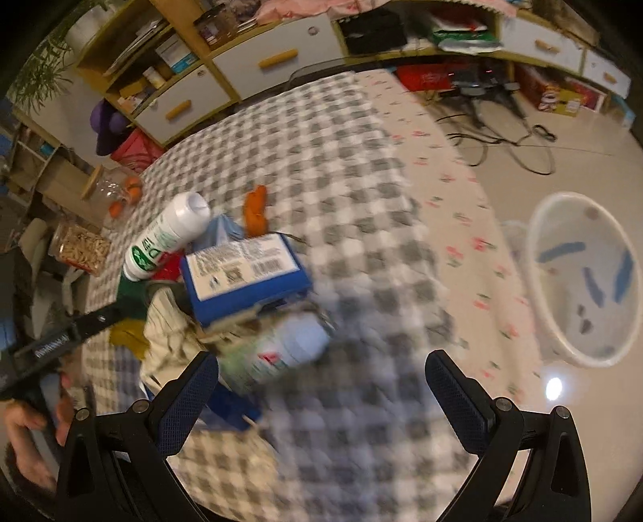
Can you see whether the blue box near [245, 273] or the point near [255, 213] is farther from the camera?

The point near [255, 213] sits farther back.

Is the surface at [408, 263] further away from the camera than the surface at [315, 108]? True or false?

False

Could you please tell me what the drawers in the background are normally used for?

They are normally used for storing things.

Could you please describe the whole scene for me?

A padded surface with a checked cover holds a cluttered pile of items, including bottles, a box and some cloth. Behind it are drawers and shelves, and a pale floor with cables and a white container lies to the right. Black gripper parts reach in from the bottom, and a hand holding a dark device is visible at the left.

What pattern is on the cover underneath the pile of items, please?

It has a grey and white checked pattern.

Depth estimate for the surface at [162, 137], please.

73.9 centimeters.

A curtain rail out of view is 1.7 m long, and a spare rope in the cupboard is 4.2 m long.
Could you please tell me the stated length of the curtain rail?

The curtain rail is stated to be 1.7 m long.

